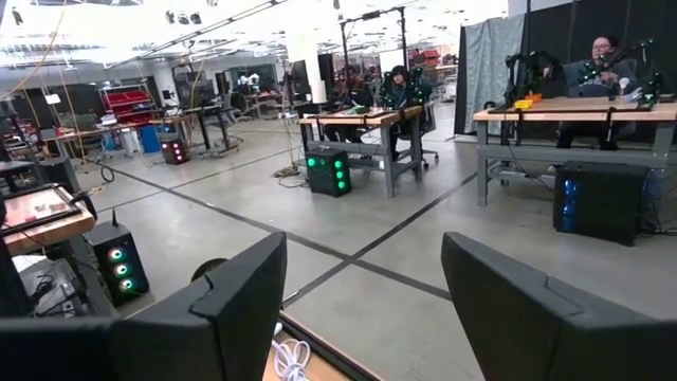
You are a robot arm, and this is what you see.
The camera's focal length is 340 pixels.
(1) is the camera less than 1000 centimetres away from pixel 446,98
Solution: Yes
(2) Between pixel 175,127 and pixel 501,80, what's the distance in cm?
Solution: A string stretched from pixel 175,127 to pixel 501,80 would measure 523 centimetres.
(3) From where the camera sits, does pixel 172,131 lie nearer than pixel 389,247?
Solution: No
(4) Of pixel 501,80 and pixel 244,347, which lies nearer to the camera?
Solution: Of the two, pixel 501,80 and pixel 244,347, the one nearest the camera is pixel 244,347.
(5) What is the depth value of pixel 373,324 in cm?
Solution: As far as I can tell, pixel 373,324 is 191 centimetres from the camera.
